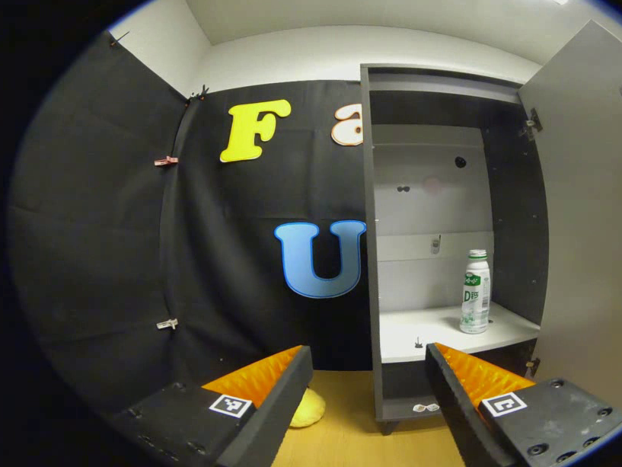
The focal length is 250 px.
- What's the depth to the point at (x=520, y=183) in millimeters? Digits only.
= 405
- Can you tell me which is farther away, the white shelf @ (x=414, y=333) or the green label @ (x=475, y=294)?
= white shelf
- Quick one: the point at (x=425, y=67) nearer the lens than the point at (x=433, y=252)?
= Yes
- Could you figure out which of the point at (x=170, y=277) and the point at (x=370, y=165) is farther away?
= point at (x=170, y=277)
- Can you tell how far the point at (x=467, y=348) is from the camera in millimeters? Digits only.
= 339
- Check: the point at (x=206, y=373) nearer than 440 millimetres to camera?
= No
